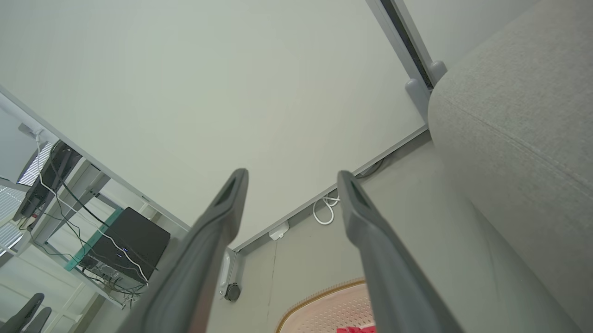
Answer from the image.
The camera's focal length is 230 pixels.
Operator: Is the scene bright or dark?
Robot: Bright
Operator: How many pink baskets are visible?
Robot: One
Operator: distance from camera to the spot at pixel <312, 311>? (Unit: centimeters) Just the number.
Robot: 49.5
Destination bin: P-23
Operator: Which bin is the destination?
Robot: The destination bin is P-23.
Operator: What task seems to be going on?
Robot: The gripper seems to be near a pink basket with something red in it, perhaps to pick up or place an item.
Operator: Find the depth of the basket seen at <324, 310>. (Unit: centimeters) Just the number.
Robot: 49.2
